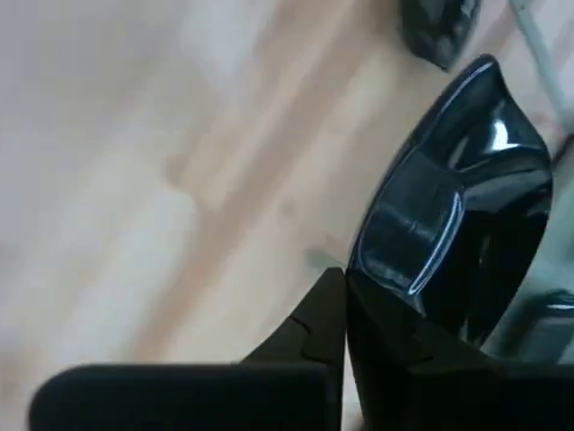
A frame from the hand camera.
### Camera distance of point (104, 102)?
23.7 cm

### Taking depth into account, what's the distance between point (159, 327) and point (104, 93)?
17.5 cm

### Would you say point (323, 213) sits under 50 cm away from the camera? (yes/no)
yes

### How far off is point (304, 317) from whoever took this picture?
7.5 cm

### Depth check: is point (159, 327) in front of point (104, 93) from the camera's point of view? (yes/no)
no

### Quick one: depth of point (128, 98)?
24.2 cm

### Tell me how far into the scene point (28, 211) sits, measured from the camera.
23.8 cm

